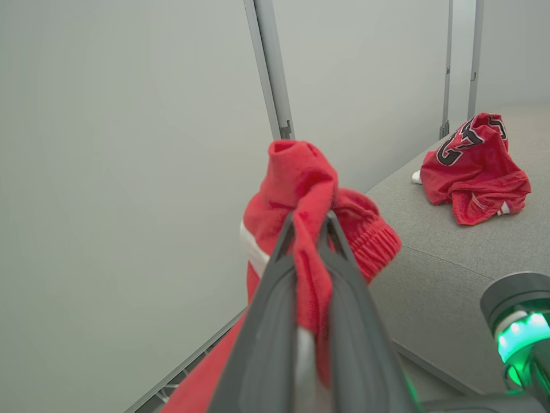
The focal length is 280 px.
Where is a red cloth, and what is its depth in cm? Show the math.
Position in the image: (472, 176)
Opposite edges: (426, 194), (510, 158)
Span in pixels = √((510 − 426)² + (194 − 158)²) = 91 px
True span ≈ 14.5 cm
Depth = focal length × true span ÷ span in pixels = 280 × 14.5 ÷ 91 = 44.6 cm
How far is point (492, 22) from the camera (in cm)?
112.3
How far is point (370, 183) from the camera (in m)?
1.09
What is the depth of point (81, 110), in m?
0.41
